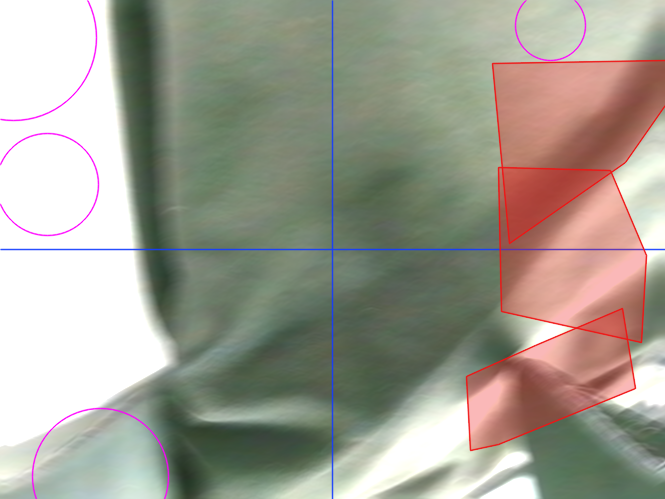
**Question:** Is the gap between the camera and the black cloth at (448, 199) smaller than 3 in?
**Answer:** No

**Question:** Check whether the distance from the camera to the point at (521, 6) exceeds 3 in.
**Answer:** Yes

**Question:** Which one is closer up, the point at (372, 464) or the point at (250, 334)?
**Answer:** point at (250, 334)

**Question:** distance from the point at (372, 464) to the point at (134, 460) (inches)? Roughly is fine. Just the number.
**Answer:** 2

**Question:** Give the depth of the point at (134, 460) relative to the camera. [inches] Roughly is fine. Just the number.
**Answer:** 4

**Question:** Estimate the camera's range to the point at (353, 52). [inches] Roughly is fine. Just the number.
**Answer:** 4

